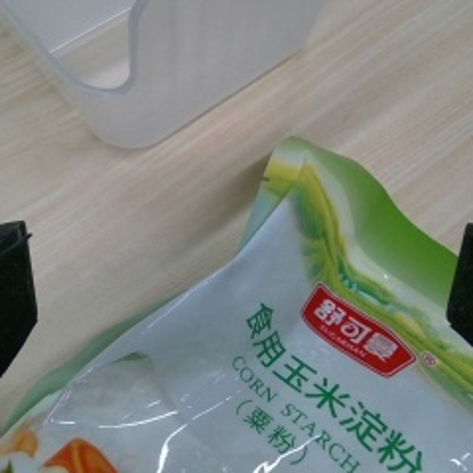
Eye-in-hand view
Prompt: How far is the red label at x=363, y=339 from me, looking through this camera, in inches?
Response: roughly 5.8 inches

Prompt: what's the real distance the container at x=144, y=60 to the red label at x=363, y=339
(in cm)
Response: roughly 12.2 centimeters

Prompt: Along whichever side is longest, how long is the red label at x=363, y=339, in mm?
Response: roughly 37 millimeters

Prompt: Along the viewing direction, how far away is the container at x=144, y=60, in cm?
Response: roughly 14.5 centimeters

